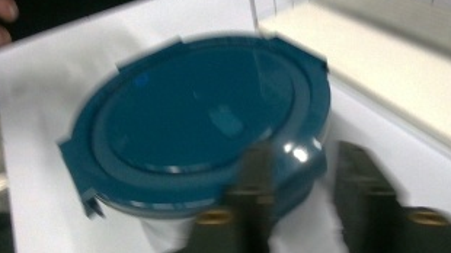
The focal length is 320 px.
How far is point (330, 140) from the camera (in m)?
0.24
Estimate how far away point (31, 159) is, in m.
0.26
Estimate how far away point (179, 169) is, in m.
0.14
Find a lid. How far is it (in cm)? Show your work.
Location: (218, 93)
Endpoints: (72, 130), (323, 124)
Apparent span = sqrt((323 - 72)**2 + (130 - 124)**2) = 251 px
Actual span ~ 13.7 cm
Distance from the camera = focal length * actual span / apparent span = 320 * 13.7 / 251 = 17.5 cm
